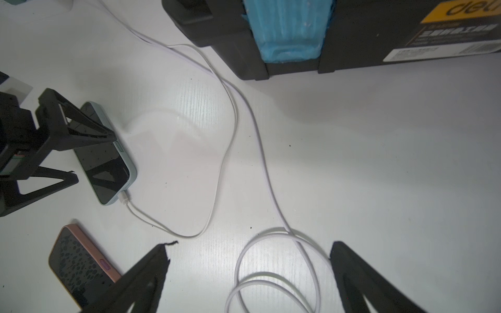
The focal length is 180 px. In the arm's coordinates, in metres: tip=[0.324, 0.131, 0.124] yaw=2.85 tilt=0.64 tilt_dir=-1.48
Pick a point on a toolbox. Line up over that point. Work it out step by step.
Toolbox: pixel (352, 40)
Spot straight below the gripper: (274, 215)
Gap right in the picture ≈ 0.069 m
Gap up in the picture ≈ 0.139 m
Picture right, in the arm's axes = (cos(yaw), sin(yaw)) = (cos(2.85), sin(2.85)) = (-0.958, 0.287)
Picture up, in the arm's axes = (-sin(yaw), cos(yaw)) = (-0.287, -0.958)
Move = gap right * picture right + gap up * picture up = 0.069 * (-0.958, 0.287) + 0.139 * (-0.287, -0.958) = (-0.106, -0.113) m
Target = tip + move = (0.324, 0.131) + (-0.106, -0.113) = (0.218, 0.018) m
Length of the move = sqrt((-0.106)^2 + (-0.113)^2) = 0.155 m
Lined up already (within 0.02 m)? 0.155 >= 0.02, so no
